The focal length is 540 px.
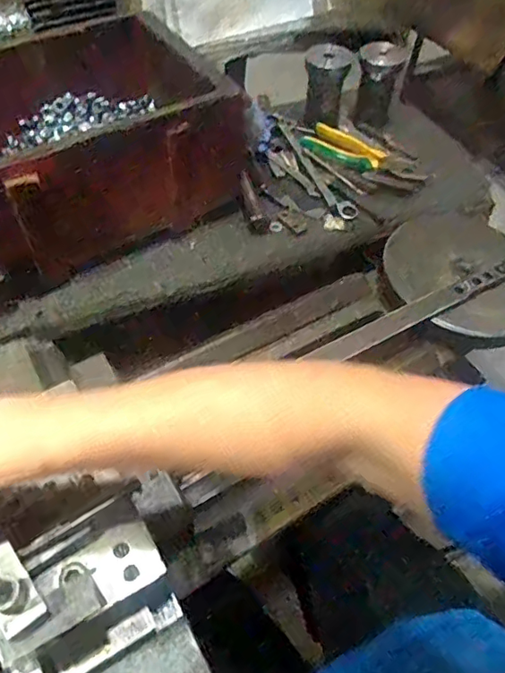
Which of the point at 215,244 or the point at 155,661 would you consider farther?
the point at 215,244

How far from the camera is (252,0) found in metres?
0.79

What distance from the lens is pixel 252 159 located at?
29.67 inches

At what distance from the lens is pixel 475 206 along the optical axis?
818 mm

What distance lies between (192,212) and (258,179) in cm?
12.0

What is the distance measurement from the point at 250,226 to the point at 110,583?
0.47 m

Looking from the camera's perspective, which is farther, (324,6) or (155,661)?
(324,6)

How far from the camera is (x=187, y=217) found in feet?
2.25

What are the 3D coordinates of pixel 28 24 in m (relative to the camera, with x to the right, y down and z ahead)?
(-0.327, -0.455, 0.788)

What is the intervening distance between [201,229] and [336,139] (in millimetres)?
272

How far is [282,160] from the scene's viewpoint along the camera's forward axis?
78.5 cm

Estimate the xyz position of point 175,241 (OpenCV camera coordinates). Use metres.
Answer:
(-0.097, -0.121, 0.684)

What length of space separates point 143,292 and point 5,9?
1.597 ft

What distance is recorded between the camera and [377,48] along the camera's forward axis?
0.80 meters

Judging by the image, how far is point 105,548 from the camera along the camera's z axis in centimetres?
38.4

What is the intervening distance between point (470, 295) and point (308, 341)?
0.618 ft

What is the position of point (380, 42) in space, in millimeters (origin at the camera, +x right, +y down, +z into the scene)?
(188, -432, 794)

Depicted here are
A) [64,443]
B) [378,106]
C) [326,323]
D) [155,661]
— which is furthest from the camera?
[378,106]

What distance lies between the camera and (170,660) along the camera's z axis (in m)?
0.40

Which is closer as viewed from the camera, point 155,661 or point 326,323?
point 155,661

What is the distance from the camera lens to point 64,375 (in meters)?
0.53

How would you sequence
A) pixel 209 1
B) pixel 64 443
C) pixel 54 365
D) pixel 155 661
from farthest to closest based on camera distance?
pixel 209 1 → pixel 54 365 → pixel 155 661 → pixel 64 443
